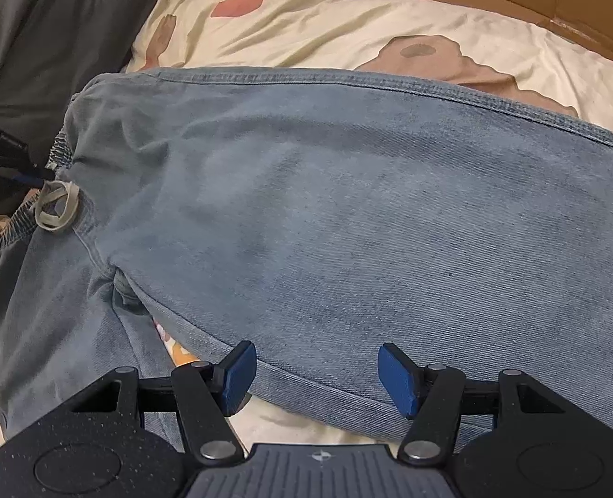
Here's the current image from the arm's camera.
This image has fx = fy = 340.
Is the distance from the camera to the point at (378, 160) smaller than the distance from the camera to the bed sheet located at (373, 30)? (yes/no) yes
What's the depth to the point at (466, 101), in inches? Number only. 9.2
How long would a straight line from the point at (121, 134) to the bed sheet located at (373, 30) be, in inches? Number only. 12.1
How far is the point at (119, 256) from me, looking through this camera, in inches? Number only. 10.9
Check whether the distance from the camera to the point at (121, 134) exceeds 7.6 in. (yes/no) yes
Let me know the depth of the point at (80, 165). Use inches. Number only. 14.5
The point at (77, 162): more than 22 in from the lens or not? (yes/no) no
